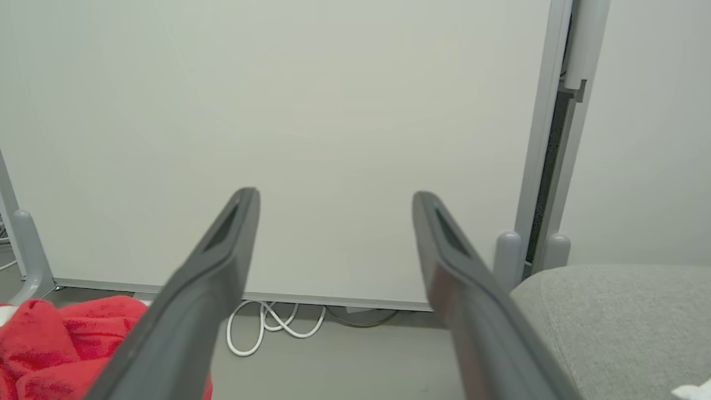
The z-distance from the camera to the surface at column 583, row 280 is 0.404m.
The picture puts the surface at column 237, row 398 at a depth of 0.671m.
In the comparison between the surface at column 299, row 159 and the surface at column 279, row 298, the closer to the camera is the surface at column 299, row 159.
Relative to the camera, the surface at column 69, row 200 sits at a depth of 0.748m.
Checking the surface at column 403, row 285 against the surface at column 511, row 46, the one with less depth is the surface at column 511, row 46.
Between the surface at column 299, row 159 and the surface at column 403, row 285, the distance is 0.316m.
From the surface at column 511, row 46 to the surface at column 237, row 398 it is 0.722m.
